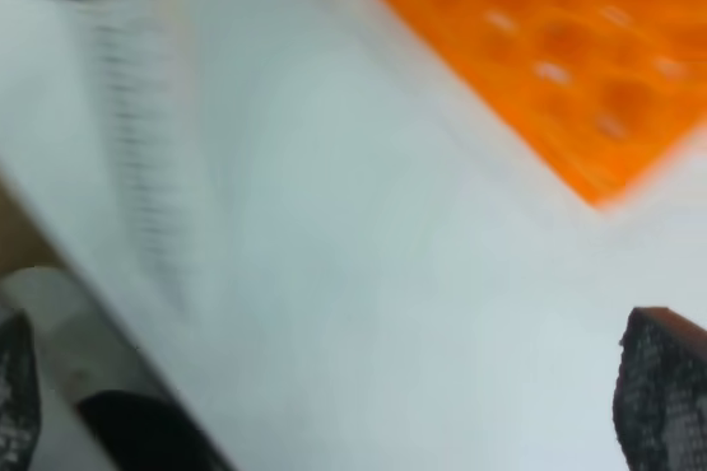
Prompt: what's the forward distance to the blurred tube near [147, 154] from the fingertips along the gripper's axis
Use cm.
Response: 27.4 centimetres

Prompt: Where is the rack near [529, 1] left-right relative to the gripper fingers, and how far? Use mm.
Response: right 101 millimetres

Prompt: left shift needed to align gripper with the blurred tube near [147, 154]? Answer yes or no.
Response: yes

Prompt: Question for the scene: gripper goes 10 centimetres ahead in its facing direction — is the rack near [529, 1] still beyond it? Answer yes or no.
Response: yes

